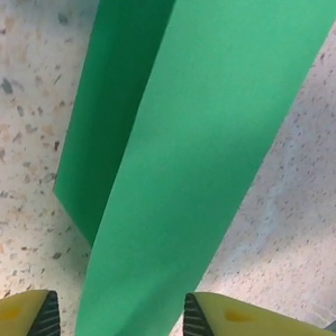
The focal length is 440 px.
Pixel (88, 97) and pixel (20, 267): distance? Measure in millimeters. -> 68
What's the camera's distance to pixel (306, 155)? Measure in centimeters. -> 29.6
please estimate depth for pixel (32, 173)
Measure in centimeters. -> 14.3
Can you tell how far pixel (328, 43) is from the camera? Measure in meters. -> 0.252
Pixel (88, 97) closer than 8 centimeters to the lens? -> nope
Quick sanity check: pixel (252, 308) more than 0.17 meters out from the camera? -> nope
